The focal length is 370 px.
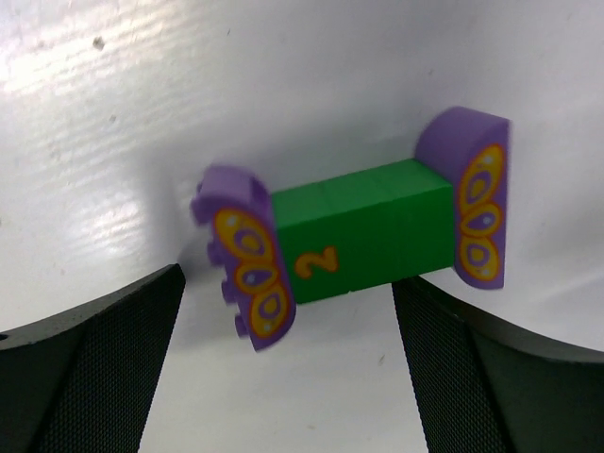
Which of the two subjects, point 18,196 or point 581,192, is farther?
point 581,192

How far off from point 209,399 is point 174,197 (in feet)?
0.359

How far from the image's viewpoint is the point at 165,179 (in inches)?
5.32

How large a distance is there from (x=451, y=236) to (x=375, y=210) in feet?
0.096

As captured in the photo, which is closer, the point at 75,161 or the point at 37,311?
the point at 75,161

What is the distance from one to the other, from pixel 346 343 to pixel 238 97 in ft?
0.405

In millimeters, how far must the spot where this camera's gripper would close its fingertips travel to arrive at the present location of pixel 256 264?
32

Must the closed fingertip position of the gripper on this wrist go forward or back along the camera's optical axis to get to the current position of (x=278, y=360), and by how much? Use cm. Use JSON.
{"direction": "forward", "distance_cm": 3.1}

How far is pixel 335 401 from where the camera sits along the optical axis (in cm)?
19.8

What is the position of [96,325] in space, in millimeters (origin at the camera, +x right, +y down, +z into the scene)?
(-50, 23, 89)

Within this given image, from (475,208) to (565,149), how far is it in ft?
0.212

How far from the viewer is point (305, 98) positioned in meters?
0.129

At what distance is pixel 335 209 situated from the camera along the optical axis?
118 millimetres

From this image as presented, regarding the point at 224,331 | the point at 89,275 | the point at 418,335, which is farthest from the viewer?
the point at 224,331

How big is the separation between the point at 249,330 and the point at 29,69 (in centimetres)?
11.0

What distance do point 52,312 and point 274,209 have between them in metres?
0.107

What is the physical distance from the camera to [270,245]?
0.384 feet

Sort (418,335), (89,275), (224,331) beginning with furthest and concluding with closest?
(224,331) > (89,275) > (418,335)

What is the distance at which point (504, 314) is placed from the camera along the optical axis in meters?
0.186

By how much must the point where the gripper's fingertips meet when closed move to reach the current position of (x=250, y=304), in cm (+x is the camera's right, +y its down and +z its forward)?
(-1.1, 0.8, -2.4)

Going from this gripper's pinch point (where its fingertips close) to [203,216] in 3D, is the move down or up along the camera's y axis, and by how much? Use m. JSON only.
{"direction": "up", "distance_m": 0.021}

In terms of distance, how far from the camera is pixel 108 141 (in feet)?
0.416

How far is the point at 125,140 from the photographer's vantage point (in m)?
0.127

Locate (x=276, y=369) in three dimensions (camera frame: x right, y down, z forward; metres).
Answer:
(-0.012, 0.070, 0.183)

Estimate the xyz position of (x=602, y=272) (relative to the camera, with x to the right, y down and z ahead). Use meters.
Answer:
(0.150, 0.022, 0.182)

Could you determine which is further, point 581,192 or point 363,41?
point 581,192

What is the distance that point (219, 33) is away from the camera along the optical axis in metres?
0.117
